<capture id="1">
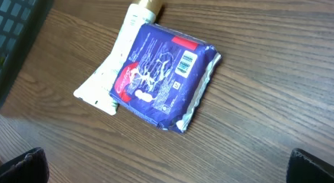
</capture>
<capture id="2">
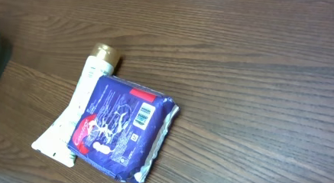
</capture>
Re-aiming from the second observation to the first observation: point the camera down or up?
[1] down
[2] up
1
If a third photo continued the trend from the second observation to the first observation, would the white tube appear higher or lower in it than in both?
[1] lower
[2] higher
2
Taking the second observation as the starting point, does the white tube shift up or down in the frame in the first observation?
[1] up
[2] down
1
